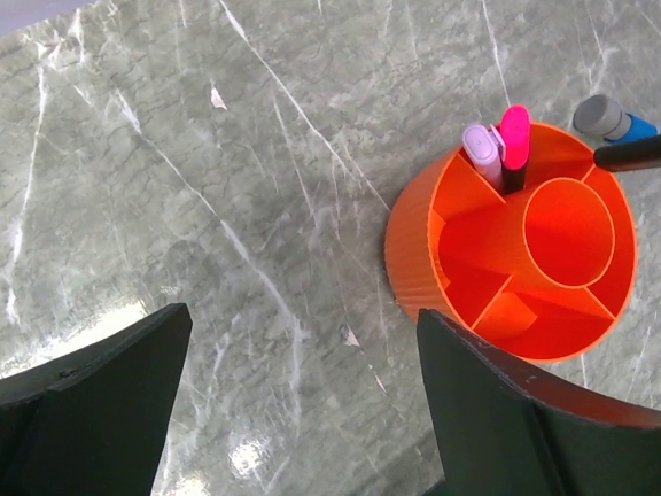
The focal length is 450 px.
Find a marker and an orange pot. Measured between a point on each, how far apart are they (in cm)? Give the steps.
Marker: at (514, 128), depth: about 24.2 cm
Orange pot: at (530, 266), depth: about 24.2 cm
Gap across the image: about 7.6 cm
Depth gap = 24.2 - 24.2 = 0.0 cm
Distance = sqrt(gap across the image^2 + depth gap^2) = sqrt(7.6^2 + 0.0^2) = 7.6 cm
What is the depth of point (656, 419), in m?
0.060
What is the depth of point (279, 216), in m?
0.324
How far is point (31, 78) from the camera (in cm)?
28.3
